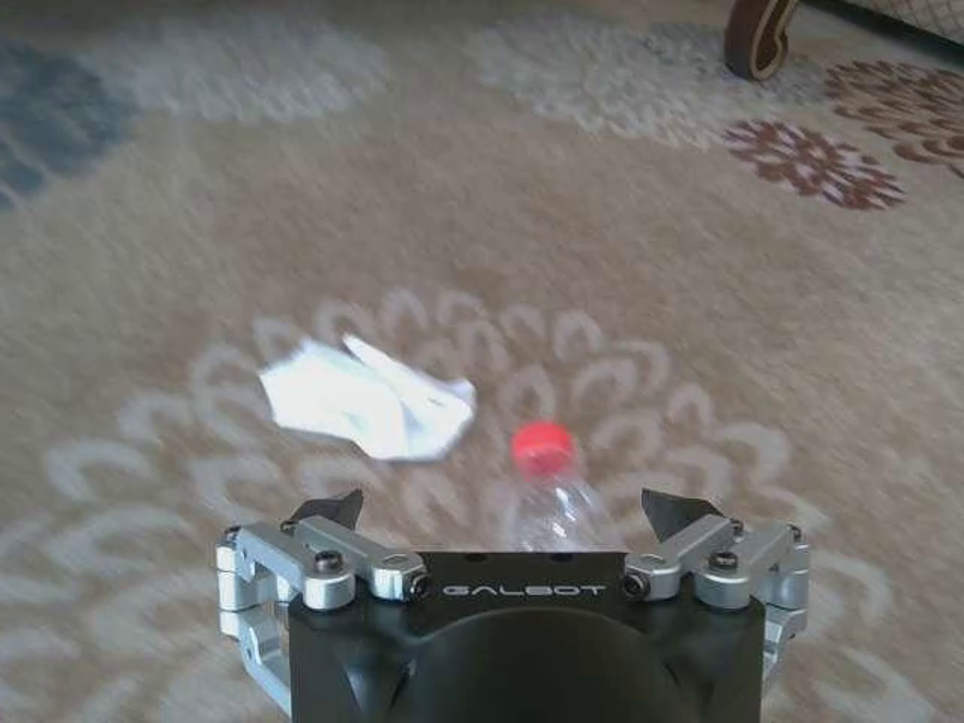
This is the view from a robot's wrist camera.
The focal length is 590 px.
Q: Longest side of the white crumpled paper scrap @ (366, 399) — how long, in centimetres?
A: It's 12.5 cm long.
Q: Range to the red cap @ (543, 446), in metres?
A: The depth is 0.308 m.
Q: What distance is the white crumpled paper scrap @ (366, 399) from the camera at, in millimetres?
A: The white crumpled paper scrap @ (366, 399) sits about 334 mm away.
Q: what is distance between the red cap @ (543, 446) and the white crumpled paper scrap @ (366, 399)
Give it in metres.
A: roughly 0.103 m
